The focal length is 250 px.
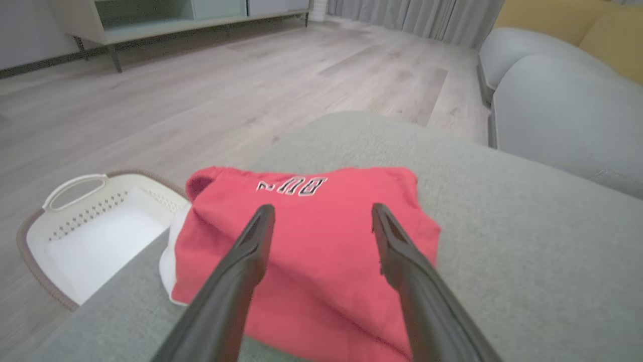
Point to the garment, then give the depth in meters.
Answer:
[311, 262], 0.121 meters

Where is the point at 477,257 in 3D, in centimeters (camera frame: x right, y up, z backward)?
(11.6, -4.8, -18.1)

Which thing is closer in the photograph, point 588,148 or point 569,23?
point 588,148

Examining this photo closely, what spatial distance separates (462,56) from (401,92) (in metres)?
1.519

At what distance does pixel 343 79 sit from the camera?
4.939ft

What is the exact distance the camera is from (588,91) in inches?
26.45

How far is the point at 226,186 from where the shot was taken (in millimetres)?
172

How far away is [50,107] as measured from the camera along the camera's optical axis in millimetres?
937

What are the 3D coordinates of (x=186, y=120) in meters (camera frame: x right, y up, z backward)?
(-0.544, 0.287, -0.977)

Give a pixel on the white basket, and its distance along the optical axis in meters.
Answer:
(95, 232), 0.490 meters

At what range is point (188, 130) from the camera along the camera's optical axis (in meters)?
0.934

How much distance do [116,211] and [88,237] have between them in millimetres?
72

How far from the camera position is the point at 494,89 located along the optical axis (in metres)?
1.360

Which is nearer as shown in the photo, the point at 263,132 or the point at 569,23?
the point at 263,132

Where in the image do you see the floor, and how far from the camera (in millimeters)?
(200, 101), 1102 millimeters

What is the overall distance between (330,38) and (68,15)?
182.4 centimetres

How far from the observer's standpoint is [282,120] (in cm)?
106.3

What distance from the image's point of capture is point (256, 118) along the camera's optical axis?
41.39 inches

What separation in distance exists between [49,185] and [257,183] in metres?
0.882

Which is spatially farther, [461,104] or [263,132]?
[461,104]
